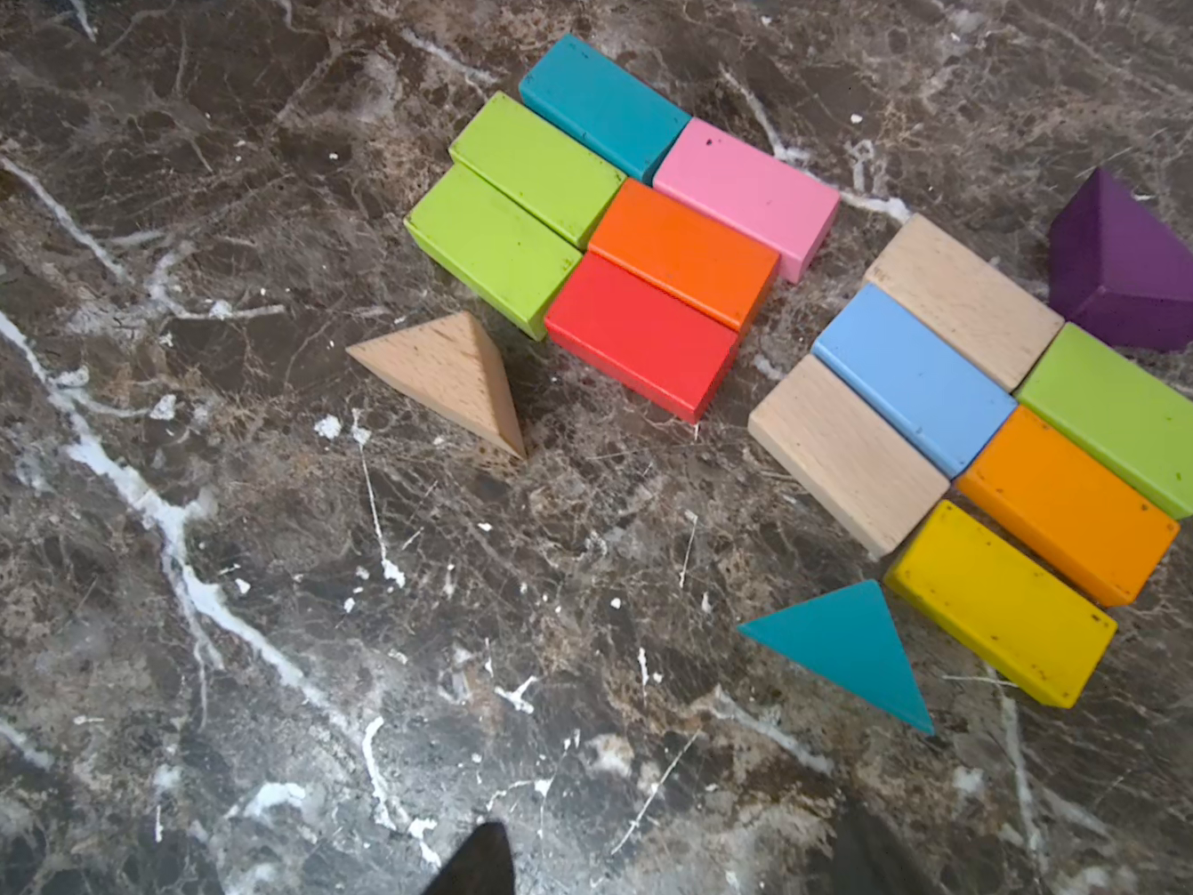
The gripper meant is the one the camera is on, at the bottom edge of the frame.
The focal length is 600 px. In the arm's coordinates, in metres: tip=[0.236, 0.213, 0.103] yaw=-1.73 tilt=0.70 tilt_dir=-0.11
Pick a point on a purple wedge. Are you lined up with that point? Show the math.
Purple wedge: at (1140, 264)
Spot straight below the gripper: (691, 759)
Offset right in the picture ≈ 0.135 m
Offset up in the picture ≈ 0.137 m
Picture right, in the arm's axes = (cos(yaw), sin(yaw)) = (cos(-1.73), sin(-1.73)) = (-0.159, -0.987)
Picture up, in the arm's axes = (-sin(yaw), cos(yaw)) = (0.987, -0.159)
Move = offset right · picture right + offset up · picture up = 0.135 · (-0.159, -0.987) + 0.137 · (0.987, -0.159) = (0.114, -0.155) m
Target = tip + move = (0.236, 0.213) + (0.114, -0.155) = (0.350, 0.058) m
Length of the move = √(0.114² + (-0.155)²) = 0.192 m
Lined up (within 0.02 m)? 0.192 ≥ 0.02, so no
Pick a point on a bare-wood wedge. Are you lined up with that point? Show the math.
Bare-wood wedge: at (450, 377)
Spot straight below the gripper: (691, 759)
Offset right in the picture ≈ -0.074 m
Offset up in the picture ≈ 0.105 m
Picture right, in the arm's axes = (cos(yaw), sin(yaw)) = (cos(-1.73), sin(-1.73)) = (-0.159, -0.987)
Picture up, in the arm's axes = (-sin(yaw), cos(yaw)) = (0.987, -0.159)
Move = offset right · picture right + offset up · picture up = -0.074 · (-0.159, -0.987) + 0.105 · (0.987, -0.159) = (0.115, 0.056) m
Target = tip + move = (0.236, 0.213) + (0.115, 0.056) = (0.351, 0.269) m
Length of the move = √(0.115² + 0.056²) = 0.128 m
Lined up (within 0.02 m)? 0.128 ≥ 0.02, so no
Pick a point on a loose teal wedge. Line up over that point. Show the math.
Loose teal wedge: at (847, 642)
Spot straight below the gripper: (691, 759)
Offset right in the picture ≈ 0.042 m
Offset up in the picture ≈ 0.032 m
Picture right, in the arm's axes = (cos(yaw), sin(yaw)) = (cos(-1.73), sin(-1.73)) = (-0.159, -0.987)
Picture up, in the arm's axes = (-sin(yaw), cos(yaw)) = (0.987, -0.159)
Move = offset right · picture right + offset up · picture up = 0.042 · (-0.159, -0.987) + 0.032 · (0.987, -0.159) = (0.025, -0.047) m
Target = tip + move = (0.236, 0.213) + (0.025, -0.047) = (0.261, 0.166) m
Length of the move = √(0.025² + (-0.047)²) = 0.053 m
Lined up before moving (within 0.02 m)? 0.053 ≥ 0.02, so no
